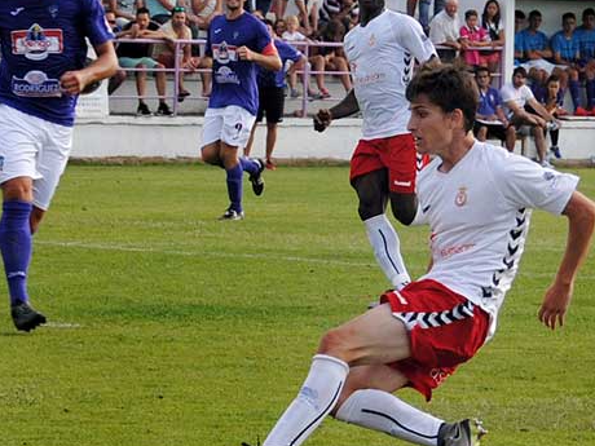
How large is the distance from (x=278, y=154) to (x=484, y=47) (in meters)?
3.97

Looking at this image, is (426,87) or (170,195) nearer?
(426,87)

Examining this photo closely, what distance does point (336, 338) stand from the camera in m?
8.12

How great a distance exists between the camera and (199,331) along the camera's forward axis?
12.9 metres

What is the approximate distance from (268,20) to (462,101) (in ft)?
88.6

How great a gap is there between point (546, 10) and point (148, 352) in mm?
26249

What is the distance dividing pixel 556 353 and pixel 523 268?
5014mm

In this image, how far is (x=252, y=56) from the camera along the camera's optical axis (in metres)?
21.0

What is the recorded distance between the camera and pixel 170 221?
21.4 metres

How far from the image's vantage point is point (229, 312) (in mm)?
13839

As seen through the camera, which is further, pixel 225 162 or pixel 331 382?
pixel 225 162

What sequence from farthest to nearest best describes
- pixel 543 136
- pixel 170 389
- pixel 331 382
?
1. pixel 543 136
2. pixel 170 389
3. pixel 331 382

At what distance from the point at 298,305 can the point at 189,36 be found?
2045 cm

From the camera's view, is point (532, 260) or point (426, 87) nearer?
point (426, 87)

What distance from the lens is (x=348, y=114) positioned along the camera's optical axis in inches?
654

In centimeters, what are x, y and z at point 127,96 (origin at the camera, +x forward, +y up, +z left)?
(3396, 196, 263)

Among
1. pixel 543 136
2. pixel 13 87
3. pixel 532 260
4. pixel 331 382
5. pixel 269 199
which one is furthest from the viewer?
pixel 543 136

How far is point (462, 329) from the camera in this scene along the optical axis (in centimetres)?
813

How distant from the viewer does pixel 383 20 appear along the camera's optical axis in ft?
50.5

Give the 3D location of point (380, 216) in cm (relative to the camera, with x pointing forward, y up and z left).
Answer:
(1451, 4, -55)

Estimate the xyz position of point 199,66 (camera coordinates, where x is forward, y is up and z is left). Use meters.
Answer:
(34.26, 2.43, 1.52)

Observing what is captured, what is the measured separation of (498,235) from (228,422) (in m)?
1.90

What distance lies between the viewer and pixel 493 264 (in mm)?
8227
